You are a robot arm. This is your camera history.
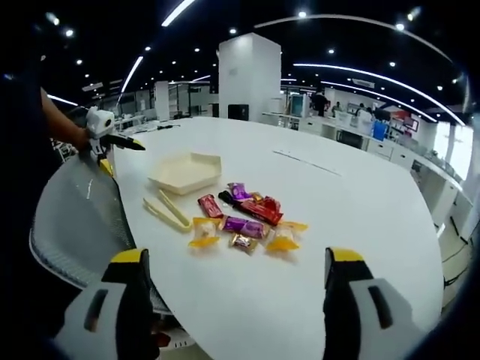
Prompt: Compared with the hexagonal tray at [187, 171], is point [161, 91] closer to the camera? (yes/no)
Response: No.

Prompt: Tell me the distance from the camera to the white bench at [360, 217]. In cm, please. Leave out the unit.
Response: 28

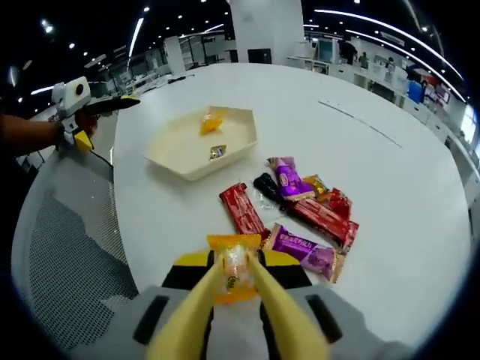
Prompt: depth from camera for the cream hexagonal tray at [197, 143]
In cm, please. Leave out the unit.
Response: 29

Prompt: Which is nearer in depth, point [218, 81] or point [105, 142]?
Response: point [218, 81]

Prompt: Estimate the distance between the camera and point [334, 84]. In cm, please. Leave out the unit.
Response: 57

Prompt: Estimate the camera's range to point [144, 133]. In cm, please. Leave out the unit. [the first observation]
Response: 111

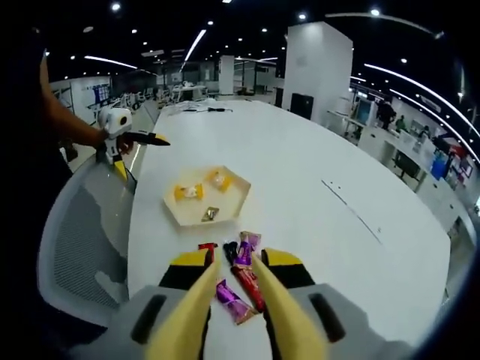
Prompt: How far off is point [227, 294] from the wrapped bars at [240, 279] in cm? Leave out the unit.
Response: 4

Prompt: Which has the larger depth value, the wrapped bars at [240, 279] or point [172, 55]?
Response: point [172, 55]

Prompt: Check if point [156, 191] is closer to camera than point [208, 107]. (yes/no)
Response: Yes.

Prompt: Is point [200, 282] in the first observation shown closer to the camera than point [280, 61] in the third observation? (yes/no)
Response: Yes.

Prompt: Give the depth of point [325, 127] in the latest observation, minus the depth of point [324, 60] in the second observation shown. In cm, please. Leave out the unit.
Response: 108

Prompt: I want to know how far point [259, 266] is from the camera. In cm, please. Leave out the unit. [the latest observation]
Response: 9

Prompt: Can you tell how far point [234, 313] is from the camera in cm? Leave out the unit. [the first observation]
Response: 14

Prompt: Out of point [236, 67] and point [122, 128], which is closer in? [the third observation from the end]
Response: point [236, 67]

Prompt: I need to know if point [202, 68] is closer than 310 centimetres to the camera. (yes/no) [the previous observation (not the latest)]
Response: Yes.

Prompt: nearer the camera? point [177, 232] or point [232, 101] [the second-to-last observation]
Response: point [177, 232]

